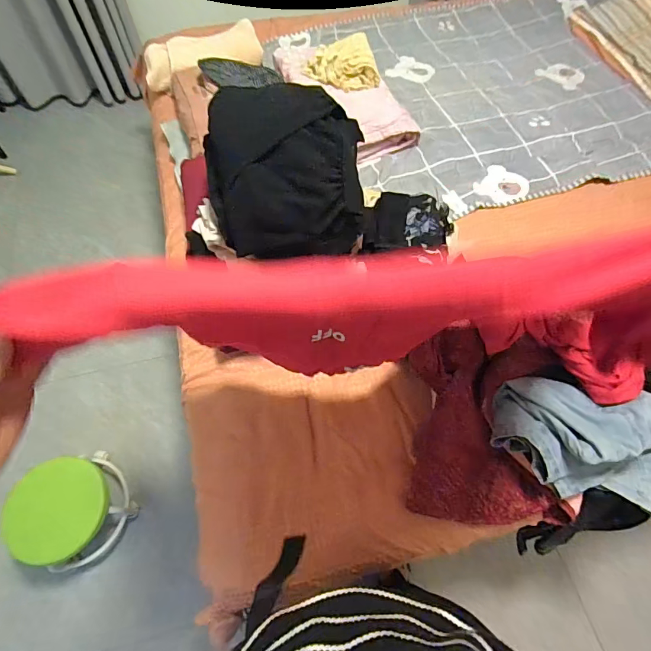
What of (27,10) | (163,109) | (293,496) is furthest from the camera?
(27,10)

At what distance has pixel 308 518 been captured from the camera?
76.0 centimetres

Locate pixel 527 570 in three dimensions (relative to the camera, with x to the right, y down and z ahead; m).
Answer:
(0.608, 0.739, 1.243)

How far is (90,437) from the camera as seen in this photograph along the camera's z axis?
4.407 ft

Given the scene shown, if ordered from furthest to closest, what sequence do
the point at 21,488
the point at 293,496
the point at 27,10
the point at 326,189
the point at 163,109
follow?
the point at 27,10 > the point at 163,109 > the point at 21,488 > the point at 293,496 > the point at 326,189

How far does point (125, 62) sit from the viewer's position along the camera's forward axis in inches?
76.64

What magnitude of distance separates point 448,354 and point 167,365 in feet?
3.194

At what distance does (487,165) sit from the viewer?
1237mm

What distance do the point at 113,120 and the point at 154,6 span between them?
0.537 metres

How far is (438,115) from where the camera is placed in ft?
4.354

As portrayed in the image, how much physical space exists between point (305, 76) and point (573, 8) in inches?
53.26

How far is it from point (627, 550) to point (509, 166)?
1.226 meters

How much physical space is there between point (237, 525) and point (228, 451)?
135mm

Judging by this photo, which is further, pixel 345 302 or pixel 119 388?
pixel 119 388

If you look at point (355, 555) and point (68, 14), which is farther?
point (68, 14)

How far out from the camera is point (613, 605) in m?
1.181

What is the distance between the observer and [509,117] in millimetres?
1379

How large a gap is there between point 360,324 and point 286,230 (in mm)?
216

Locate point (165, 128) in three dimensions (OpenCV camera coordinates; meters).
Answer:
(-0.471, -0.581, 1.204)

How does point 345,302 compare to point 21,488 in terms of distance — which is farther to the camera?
point 21,488

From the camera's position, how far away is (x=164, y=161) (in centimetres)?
119.5

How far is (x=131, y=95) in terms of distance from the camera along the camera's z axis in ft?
6.775

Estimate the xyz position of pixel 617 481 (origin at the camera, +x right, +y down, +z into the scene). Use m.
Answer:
(0.548, 0.293, 0.772)
